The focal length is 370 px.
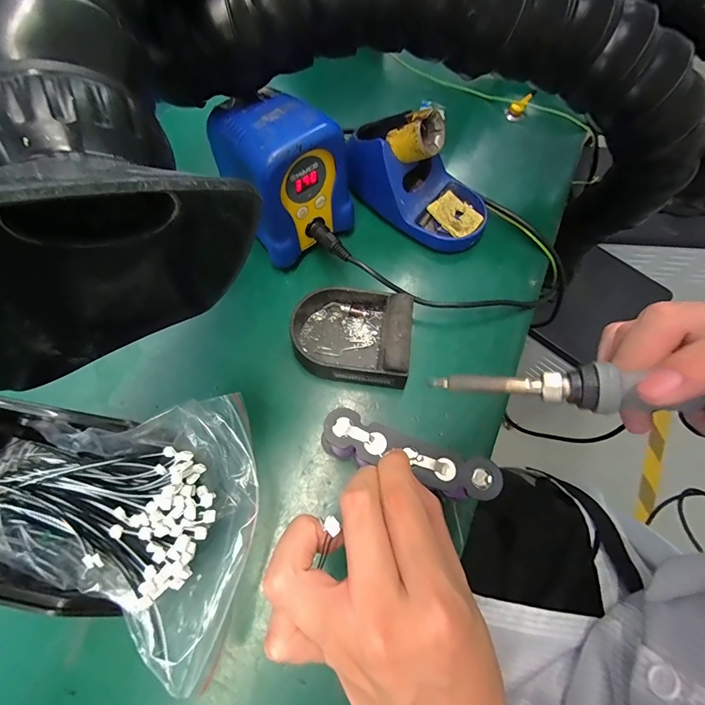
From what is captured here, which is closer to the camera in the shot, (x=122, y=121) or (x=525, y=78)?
(x=122, y=121)

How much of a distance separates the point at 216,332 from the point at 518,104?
1.456 ft

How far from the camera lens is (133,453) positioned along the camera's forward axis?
25.0cm

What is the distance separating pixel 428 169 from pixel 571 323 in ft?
1.800

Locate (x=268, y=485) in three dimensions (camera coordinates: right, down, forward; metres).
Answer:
(-0.065, 0.104, 0.290)

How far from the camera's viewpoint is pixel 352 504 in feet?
0.547

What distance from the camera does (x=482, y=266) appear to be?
372mm

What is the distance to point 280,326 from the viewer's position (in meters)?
0.331

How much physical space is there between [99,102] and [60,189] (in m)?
0.089

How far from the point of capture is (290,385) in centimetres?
31.7

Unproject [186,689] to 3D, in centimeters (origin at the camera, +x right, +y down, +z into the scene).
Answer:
(-9.0, 18.3, 20.3)

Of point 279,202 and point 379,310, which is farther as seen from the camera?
point 379,310

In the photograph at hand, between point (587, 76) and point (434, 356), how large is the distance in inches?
10.41

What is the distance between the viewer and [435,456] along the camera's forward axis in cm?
22.4

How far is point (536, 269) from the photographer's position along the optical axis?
37.1cm

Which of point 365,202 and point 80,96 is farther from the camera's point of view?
point 365,202

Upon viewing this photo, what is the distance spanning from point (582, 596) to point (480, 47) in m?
0.493

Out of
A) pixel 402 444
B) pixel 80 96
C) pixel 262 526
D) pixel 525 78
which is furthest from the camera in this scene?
pixel 525 78

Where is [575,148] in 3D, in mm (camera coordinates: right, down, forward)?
(266, -244, 445)

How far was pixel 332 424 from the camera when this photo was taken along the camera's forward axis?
23.2cm

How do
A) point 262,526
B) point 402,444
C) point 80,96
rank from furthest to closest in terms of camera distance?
1. point 262,526
2. point 402,444
3. point 80,96

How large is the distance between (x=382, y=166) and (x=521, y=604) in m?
0.432

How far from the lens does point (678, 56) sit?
29.8 cm
